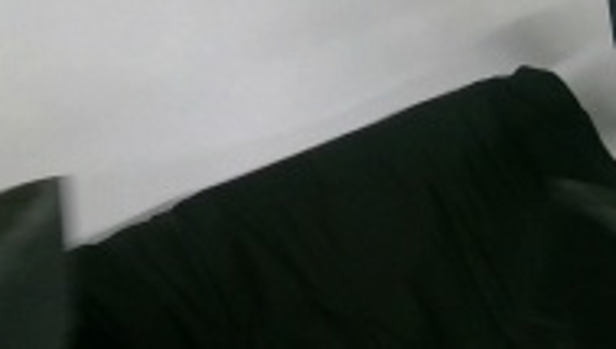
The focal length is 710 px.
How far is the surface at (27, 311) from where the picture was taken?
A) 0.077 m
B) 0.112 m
A) 0.077 m
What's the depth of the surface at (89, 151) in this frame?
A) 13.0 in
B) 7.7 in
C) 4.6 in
B) 7.7 in
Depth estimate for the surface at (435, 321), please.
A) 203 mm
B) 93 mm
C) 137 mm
A) 203 mm
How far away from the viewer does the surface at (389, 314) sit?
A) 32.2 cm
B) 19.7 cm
B) 19.7 cm
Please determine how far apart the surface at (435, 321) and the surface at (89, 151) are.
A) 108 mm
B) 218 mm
A) 108 mm
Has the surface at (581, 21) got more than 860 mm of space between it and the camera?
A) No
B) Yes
A) No
